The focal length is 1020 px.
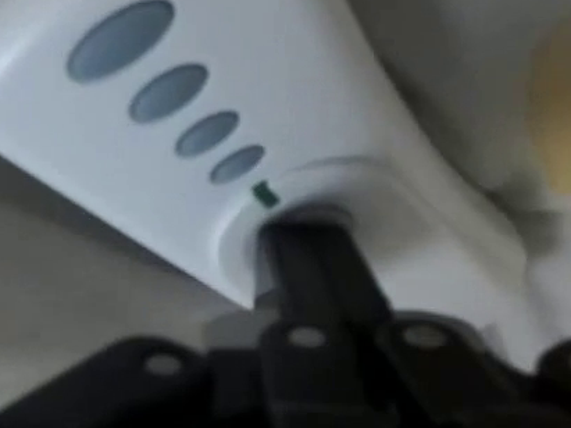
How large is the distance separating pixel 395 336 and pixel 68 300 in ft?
0.259

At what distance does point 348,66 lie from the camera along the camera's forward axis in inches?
5.84

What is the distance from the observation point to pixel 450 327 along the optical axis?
136 millimetres

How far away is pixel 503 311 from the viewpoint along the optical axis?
8.11 inches

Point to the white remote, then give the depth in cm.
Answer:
(281, 110), 15.0 cm

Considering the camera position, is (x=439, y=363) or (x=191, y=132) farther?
(x=191, y=132)

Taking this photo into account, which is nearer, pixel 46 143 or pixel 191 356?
pixel 191 356

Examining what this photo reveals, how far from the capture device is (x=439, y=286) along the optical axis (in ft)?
0.633

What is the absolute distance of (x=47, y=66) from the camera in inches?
5.18

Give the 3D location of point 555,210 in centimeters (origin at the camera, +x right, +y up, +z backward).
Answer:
(4.9, 0.1, -20.3)

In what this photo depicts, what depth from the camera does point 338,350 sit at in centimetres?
12.7

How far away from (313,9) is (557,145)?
0.222ft

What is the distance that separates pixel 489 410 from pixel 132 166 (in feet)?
0.214

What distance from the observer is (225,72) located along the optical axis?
0.142 m

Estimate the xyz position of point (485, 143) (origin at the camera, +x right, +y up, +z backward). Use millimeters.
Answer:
(34, 12, -187)

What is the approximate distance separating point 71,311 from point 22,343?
12 millimetres

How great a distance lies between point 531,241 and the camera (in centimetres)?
21.0
